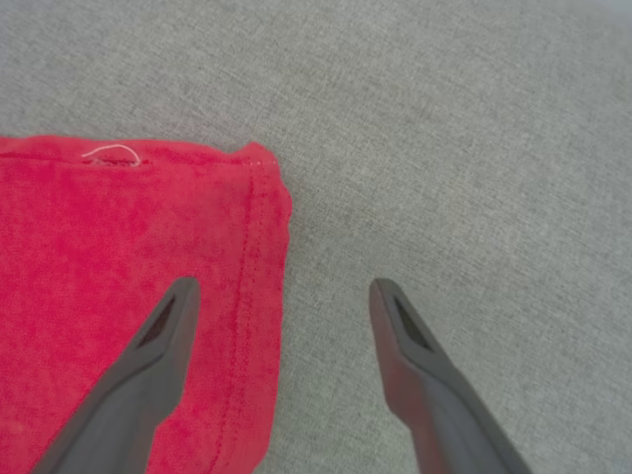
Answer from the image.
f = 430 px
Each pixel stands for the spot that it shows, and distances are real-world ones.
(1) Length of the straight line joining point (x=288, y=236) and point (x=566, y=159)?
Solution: 13.7 cm
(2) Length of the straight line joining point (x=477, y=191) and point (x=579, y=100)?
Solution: 8.0 cm
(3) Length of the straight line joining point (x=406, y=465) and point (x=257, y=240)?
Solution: 10.1 cm
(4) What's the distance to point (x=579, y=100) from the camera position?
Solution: 22.0 cm
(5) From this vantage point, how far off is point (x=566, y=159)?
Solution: 20.9 cm
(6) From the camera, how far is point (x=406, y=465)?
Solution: 17.0 cm
